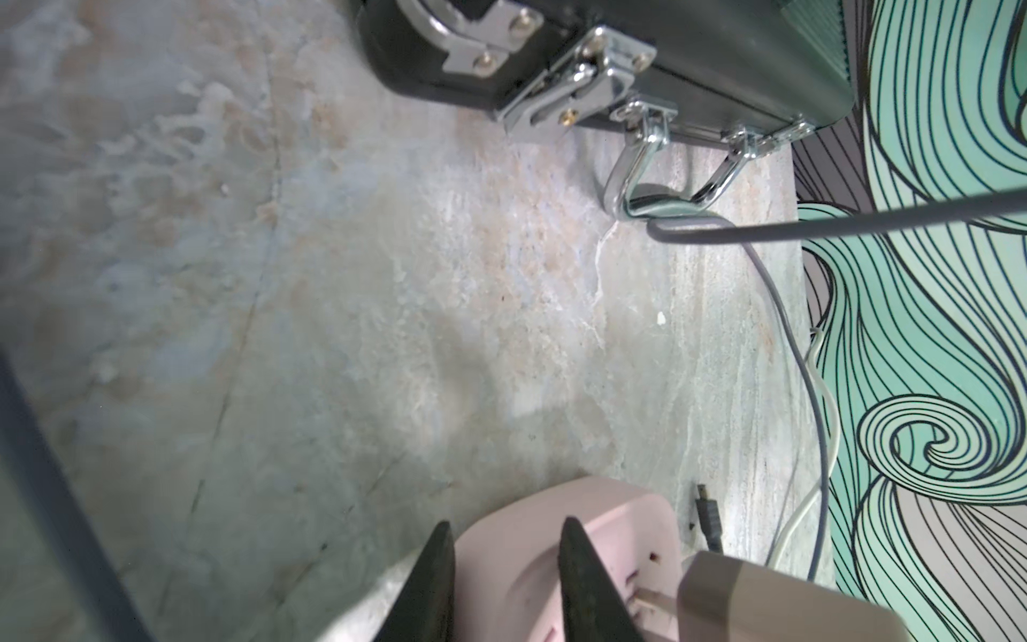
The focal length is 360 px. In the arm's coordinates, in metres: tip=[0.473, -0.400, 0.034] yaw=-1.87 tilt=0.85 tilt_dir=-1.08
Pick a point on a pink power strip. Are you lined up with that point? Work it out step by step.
Pink power strip: pixel (621, 517)
Spot straight below the gripper: (482, 517)
Offset right in the image ≈ 0.043 m
Offset up in the image ≈ -0.006 m
Image right, in the arm's axes = (cos(yaw), sin(yaw)) = (cos(-1.87), sin(-1.87)) = (-0.295, -0.956)
Image up, in the arm's axes = (-sin(yaw), cos(yaw)) = (0.956, -0.295)
Move = offset right × image right + offset up × image up = 0.043 × (-0.295, -0.956) + (-0.006) × (0.956, -0.295) = (-0.018, -0.039) m
Target = tip + move = (0.473, -0.400) + (-0.018, -0.039) = (0.455, -0.439) m
Distance to move = √((-0.018)² + (-0.039)²) = 0.043 m
Lined up (within 0.02 m)? 0.043 ≥ 0.02, so no
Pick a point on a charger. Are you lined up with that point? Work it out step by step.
Charger: pixel (779, 600)
Spot straight below the gripper: (482, 517)
Offset right in the image ≈ 0.050 m
Offset up in the image ≈ -0.014 m
Image right, in the arm's axes = (cos(yaw), sin(yaw)) = (cos(-1.87), sin(-1.87)) = (-0.295, -0.956)
Image up, in the arm's axes = (-sin(yaw), cos(yaw)) = (0.956, -0.295)
Move = offset right × image right + offset up × image up = 0.050 × (-0.295, -0.956) + (-0.014) × (0.956, -0.295) = (-0.028, -0.044) m
Target = tip + move = (0.473, -0.400) + (-0.028, -0.044) = (0.445, -0.444) m
Distance to move = √((-0.028)² + (-0.044)²) = 0.052 m
Lined up (within 0.02 m)? 0.052 ≥ 0.02, so no
